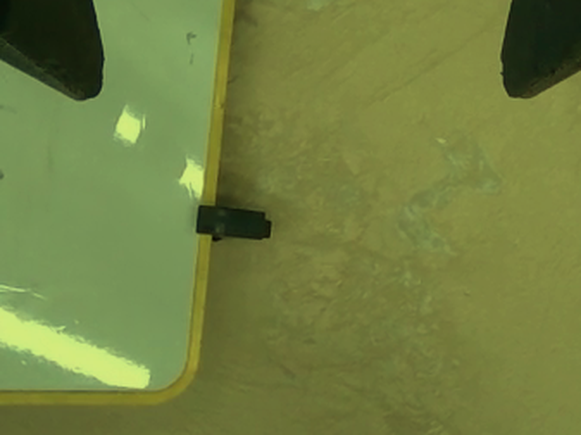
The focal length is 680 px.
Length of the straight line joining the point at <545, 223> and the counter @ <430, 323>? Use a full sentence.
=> The segment joining the point at <545, 223> and the counter @ <430, 323> has a length of 7.0 centimetres.
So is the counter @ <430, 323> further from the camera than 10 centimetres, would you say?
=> yes
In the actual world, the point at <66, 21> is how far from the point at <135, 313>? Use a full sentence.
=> Going straight from the point at <66, 21> to the point at <135, 313> covers 20.2 centimetres.
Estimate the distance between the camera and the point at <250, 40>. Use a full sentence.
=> The distance from the camera to the point at <250, 40> is 34.5 centimetres.
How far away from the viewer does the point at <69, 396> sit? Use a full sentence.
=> The estimated depth of the point at <69, 396> from the camera is 30.0 centimetres.
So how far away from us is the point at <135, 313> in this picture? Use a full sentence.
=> Along the camera's viewing axis, the point at <135, 313> is 30.8 centimetres out.
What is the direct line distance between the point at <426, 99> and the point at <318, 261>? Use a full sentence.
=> From the point at <426, 99> to the point at <318, 261> it is 9.5 centimetres.
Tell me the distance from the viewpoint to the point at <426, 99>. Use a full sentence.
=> The camera is separated from the point at <426, 99> by 32.3 centimetres.
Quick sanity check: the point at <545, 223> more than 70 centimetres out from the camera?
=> no
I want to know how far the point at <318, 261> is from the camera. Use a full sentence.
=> The range from the camera to the point at <318, 261> is 33.4 centimetres.
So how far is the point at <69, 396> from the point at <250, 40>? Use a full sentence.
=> The distance of the point at <69, 396> from the point at <250, 40> is about 18.9 centimetres.
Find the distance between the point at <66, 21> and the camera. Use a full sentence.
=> The estimated depth of the point at <66, 21> from the camera is 12.5 centimetres.
